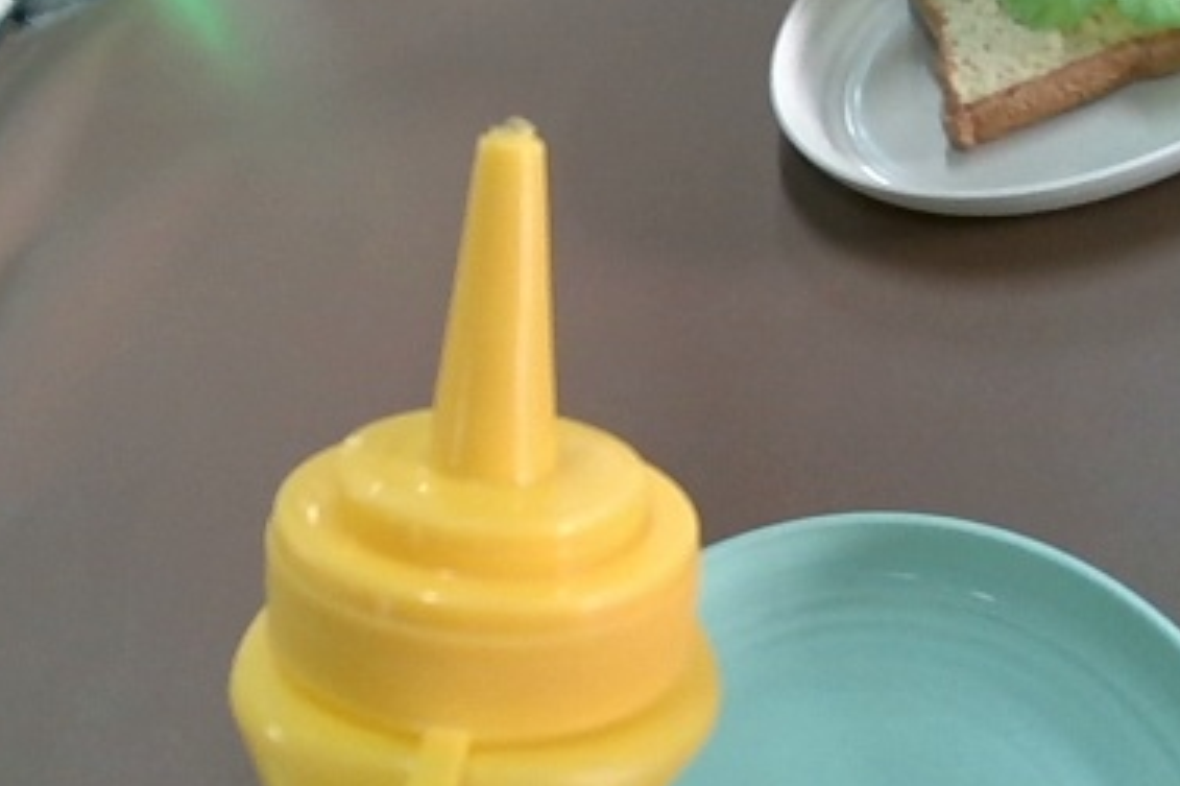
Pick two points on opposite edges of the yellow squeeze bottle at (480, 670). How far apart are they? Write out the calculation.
True size ≈ 4.2 cm
Opposite edges: (232, 700), (704, 643)
Apparent size = √((704 − 232)² + (700 − 643)²) = 475 px
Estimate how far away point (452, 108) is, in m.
0.598
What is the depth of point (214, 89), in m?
0.744
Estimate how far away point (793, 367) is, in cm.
39.5
